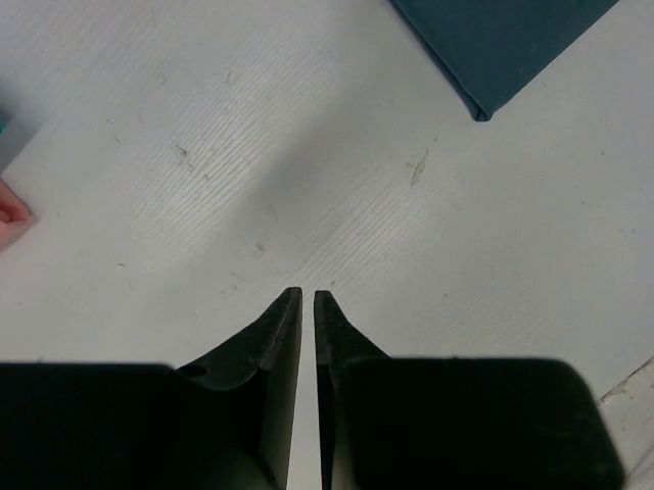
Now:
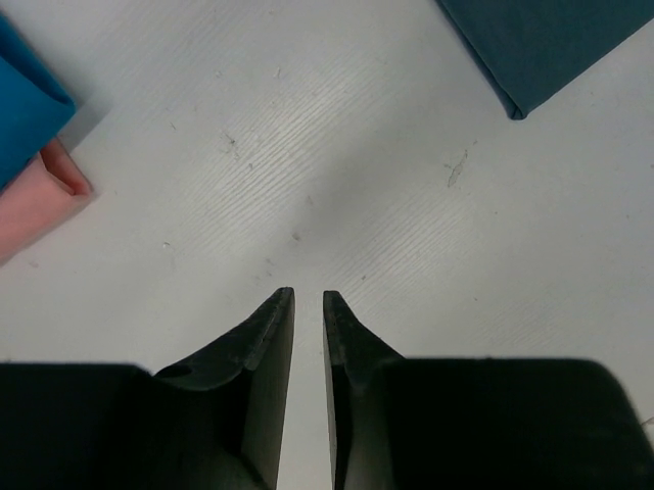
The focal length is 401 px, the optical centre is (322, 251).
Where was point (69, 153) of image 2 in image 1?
[1, 175]
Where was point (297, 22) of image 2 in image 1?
[244, 22]
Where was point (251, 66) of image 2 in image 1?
[198, 71]
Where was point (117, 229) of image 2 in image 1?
[64, 253]
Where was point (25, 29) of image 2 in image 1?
out of view
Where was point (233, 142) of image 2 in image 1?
[185, 152]
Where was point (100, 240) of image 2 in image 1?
[46, 267]
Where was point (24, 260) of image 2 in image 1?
out of view
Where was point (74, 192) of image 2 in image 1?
[9, 218]
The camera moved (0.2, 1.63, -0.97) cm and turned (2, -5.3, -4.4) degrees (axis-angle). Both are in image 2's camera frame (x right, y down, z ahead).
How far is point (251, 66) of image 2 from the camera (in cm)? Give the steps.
Match in image 1: (198, 71)
Lens distortion: small
Corrected for the turn = (198, 71) rotated by (-2, 5.3, 4.4) degrees = (252, 84)
Parallax in y = 84 − 66 = 18 px
Pixels from centre = 84 − 251 = -167 px
Depth = (focal length × move down − pixels from centre × move ahead) ÷ parallax = (401 × 1.63 − (-167) × (-0.97)) ÷ 18 = (653.63 − 161.99) ÷ 18 = 491.64 ÷ 18 = 27.3 cm
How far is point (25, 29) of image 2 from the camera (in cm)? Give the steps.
Match in image 1: out of view, so can't triangulate
Depth ≈ 27.8 cm
